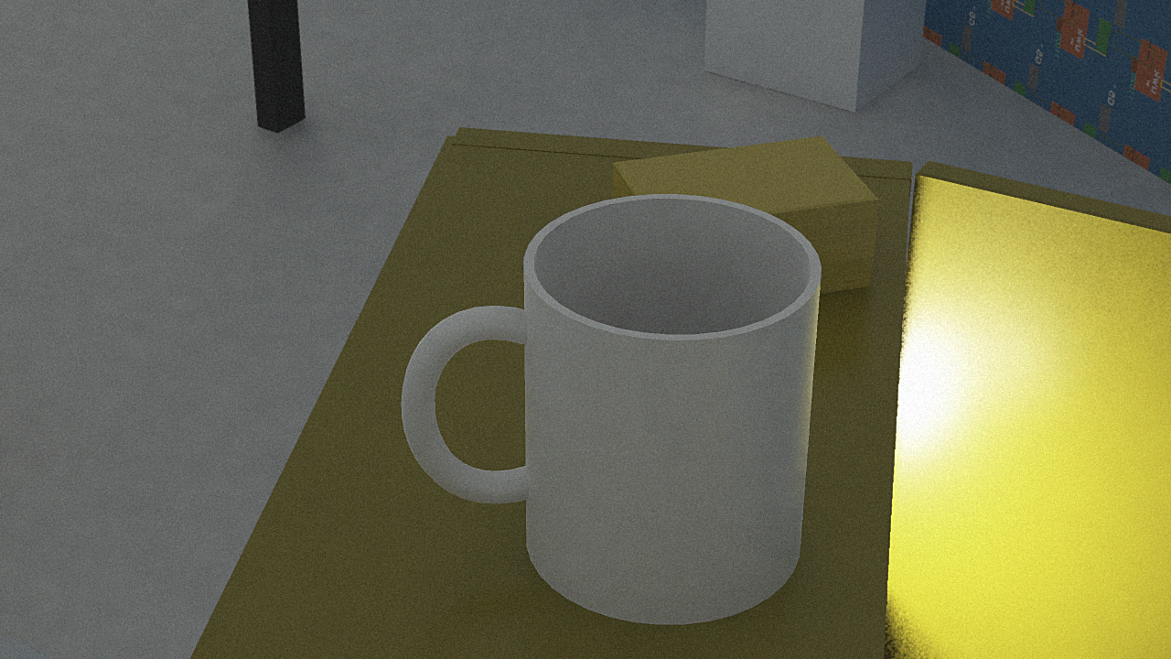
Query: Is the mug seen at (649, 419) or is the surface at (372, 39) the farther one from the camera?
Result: The surface at (372, 39).
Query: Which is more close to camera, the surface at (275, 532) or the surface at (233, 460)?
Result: The surface at (275, 532).
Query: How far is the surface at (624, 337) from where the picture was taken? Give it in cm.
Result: Around 56.7cm.
